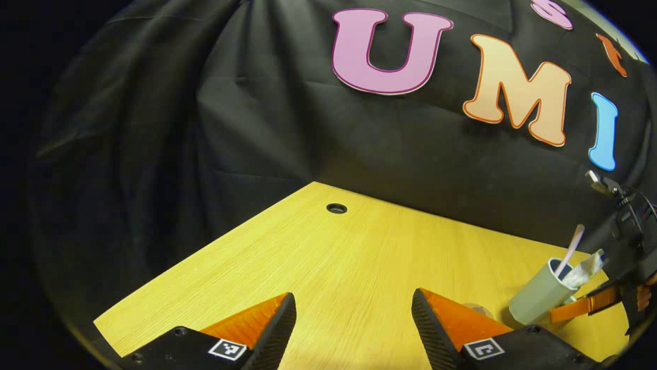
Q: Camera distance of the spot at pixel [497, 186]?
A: Somewhere near 0.482 m.
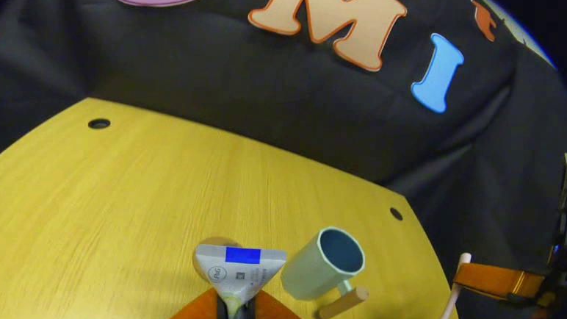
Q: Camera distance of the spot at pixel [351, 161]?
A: Somewhere near 0.670 m.
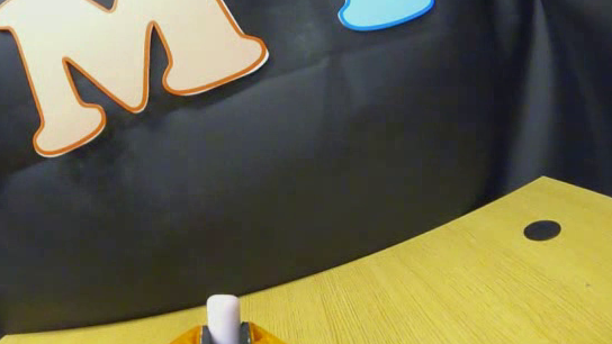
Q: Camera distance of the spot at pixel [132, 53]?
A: Somewhere near 0.425 m.
